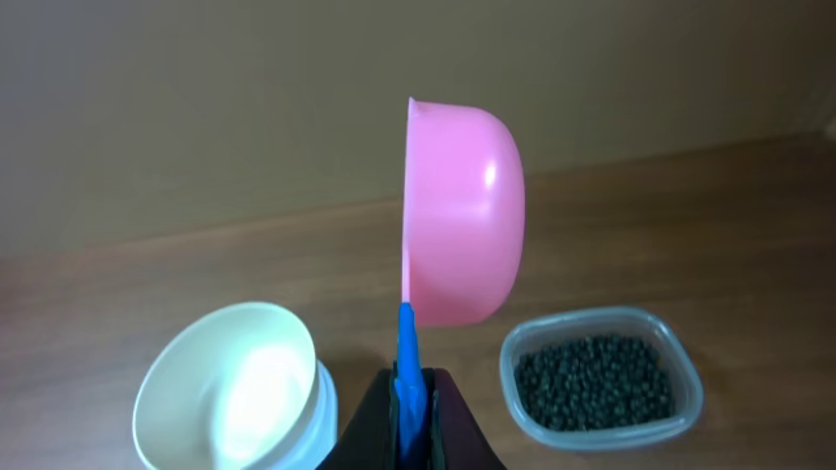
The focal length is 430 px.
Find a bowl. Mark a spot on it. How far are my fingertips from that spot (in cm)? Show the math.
Where the fingertips would meet: pixel (412, 389), depth ≈ 9.5 cm
Bowl: pixel (625, 320), depth ≈ 40.6 cm
Ahead = object depth − fingertip depth = 40.6 − 9.5 = 31.1 cm
Right of the fingertips ≈ 20.4 cm
Down from the fingertips ≈ 4.8 cm
Total distance = √(ahead² + right² + down²) = √(31.1² + 20.4² + 4.8²) = 37.5 cm
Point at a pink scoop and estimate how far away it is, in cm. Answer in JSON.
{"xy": [465, 188], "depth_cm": 10.0}
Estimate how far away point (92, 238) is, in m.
0.691
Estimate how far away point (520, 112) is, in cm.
58.2
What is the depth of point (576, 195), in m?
0.620
